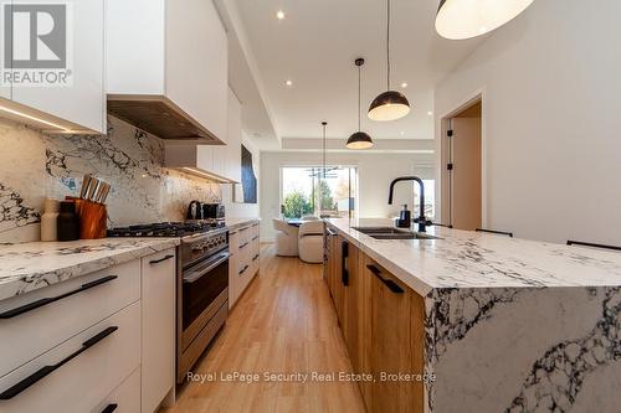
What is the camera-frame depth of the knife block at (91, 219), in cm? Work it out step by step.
Opposite edges: (90, 200), (90, 239)
Actual size parallel to the image plane ≈ 21.0 cm
Size in pixels = 239 - 200 = 39 px
Focal length ≈ 260 px
Depth = focal length * actual size / size in pixels = 260 * 21.0 / 39 = 140.0 cm
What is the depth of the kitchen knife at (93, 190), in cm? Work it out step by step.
Opposite edges: (95, 177), (89, 200)
Actual size parallel to the image plane ≈ 13.0 cm
Size in pixels = sqrt((95 - 89)^2 + (200 - 177)^2) = 24 px
Depth = focal length * actual size / size in pixels = 260 * 13.0 / 24 = 140.8 cm
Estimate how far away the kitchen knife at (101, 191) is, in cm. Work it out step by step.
Opposite edges: (105, 181), (97, 202)
Actual size parallel to the image plane ≈ 12.8 cm
Size in pixels = sqrt((105 - 97)^2 + (202 - 181)^2) = 22 px
Depth = focal length * actual size / size in pixels = 260 * 12.8 / 22 = 151.3 cm
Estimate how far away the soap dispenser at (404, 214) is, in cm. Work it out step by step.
Opposite edges: (405, 204), (403, 228)
Actual size parallel to the image plane ≈ 20.3 cm
Size in pixels = sqrt((405 - 403)^2 + (228 - 204)^2) = 24 px
Depth = focal length * actual size / size in pixels = 260 * 20.3 / 24 = 219.9 cm
